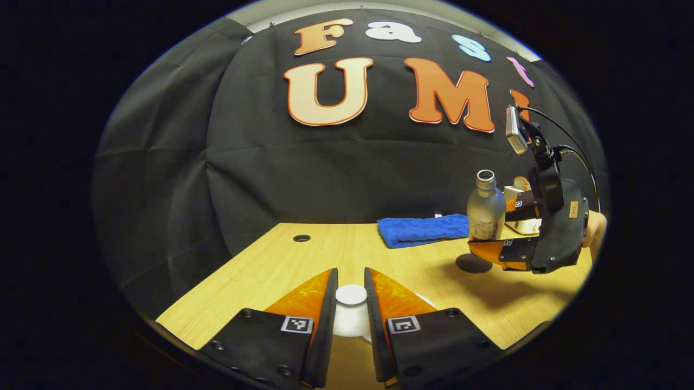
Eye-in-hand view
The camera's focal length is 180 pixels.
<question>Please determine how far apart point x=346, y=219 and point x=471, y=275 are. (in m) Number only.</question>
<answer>0.466</answer>
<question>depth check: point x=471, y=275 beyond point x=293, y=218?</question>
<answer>No.</answer>
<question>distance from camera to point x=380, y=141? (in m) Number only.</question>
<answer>0.530</answer>
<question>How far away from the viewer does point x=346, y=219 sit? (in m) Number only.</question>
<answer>0.630</answer>
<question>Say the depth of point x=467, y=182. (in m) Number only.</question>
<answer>0.525</answer>
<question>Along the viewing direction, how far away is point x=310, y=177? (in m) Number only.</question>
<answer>0.588</answer>
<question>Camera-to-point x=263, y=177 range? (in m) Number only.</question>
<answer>0.581</answer>
